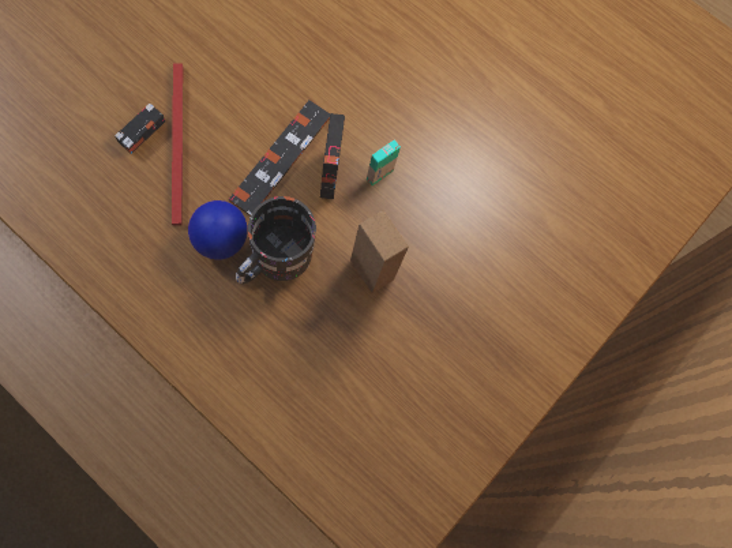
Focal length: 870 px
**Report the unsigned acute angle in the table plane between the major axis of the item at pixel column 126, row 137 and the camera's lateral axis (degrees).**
49

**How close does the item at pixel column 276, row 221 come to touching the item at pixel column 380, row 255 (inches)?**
1.7

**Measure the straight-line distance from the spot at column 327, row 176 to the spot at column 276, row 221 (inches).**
3.3

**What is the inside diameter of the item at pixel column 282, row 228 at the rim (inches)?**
2.6

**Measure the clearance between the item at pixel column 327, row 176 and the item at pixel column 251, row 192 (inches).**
0.9

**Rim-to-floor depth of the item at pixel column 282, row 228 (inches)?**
3.4

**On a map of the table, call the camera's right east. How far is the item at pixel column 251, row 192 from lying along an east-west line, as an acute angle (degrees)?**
55

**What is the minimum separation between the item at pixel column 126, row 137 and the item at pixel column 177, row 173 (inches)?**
0.4

